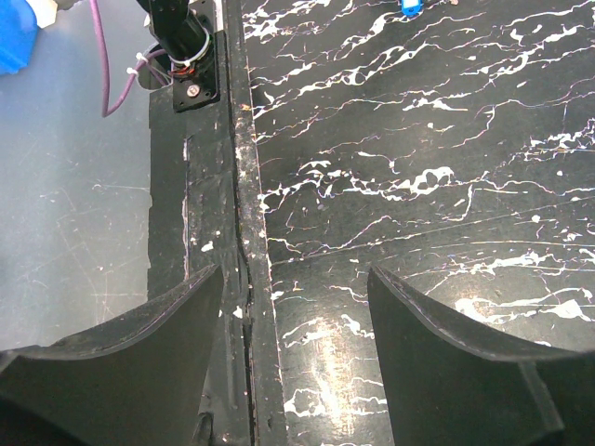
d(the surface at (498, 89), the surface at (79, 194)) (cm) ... 54.7
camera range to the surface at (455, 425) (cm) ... 7.0
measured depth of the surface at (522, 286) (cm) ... 30.8
